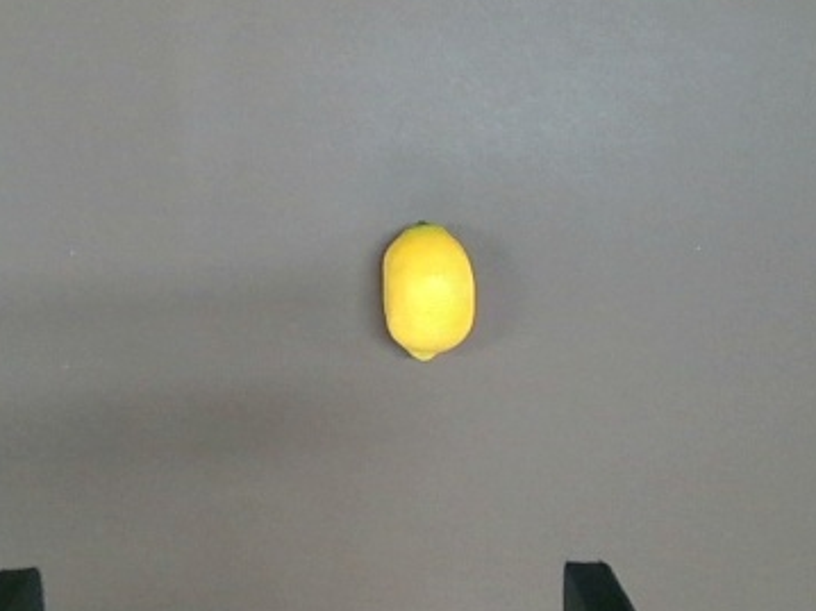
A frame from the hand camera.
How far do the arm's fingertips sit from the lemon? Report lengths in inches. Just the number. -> 15.7
